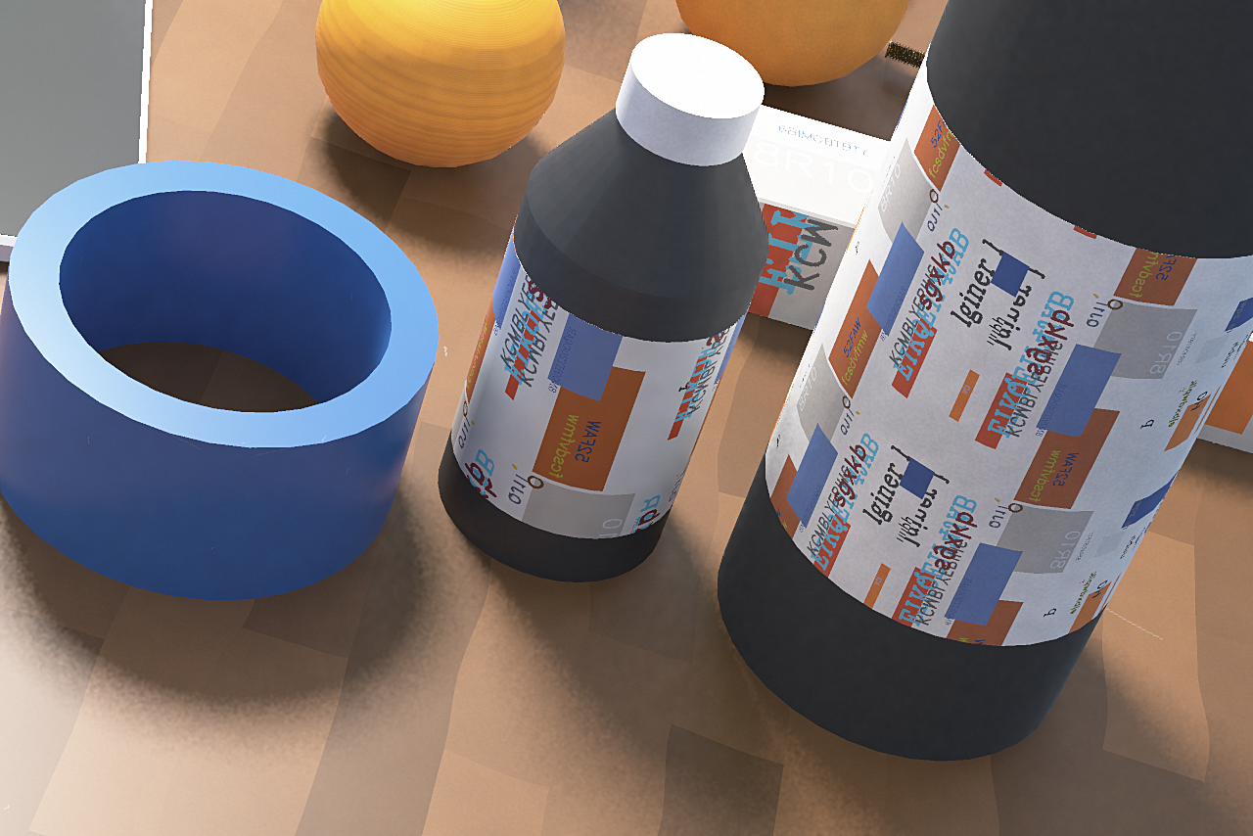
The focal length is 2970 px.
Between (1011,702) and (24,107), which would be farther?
(24,107)

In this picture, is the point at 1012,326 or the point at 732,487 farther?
the point at 732,487

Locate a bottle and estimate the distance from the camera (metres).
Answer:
(612, 321), 0.652 metres

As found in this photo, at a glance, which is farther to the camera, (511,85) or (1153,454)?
(511,85)

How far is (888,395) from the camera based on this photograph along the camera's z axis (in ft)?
2.09

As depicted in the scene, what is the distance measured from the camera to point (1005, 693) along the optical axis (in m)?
0.68

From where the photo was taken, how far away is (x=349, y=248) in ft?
2.29

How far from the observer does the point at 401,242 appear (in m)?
0.78

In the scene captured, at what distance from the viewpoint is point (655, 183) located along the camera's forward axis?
642 mm

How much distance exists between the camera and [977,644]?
66.7 cm

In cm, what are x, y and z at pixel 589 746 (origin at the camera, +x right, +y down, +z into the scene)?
(-0.8, 7.4, 66.7)

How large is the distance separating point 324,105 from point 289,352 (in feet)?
0.38

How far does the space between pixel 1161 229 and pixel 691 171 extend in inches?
4.24

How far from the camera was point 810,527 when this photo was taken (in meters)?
0.67

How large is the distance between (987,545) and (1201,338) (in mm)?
68

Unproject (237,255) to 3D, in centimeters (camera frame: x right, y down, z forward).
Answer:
(-9.3, -3.9, 71.3)

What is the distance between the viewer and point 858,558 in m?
0.66

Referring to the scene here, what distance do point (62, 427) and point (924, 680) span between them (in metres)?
0.20
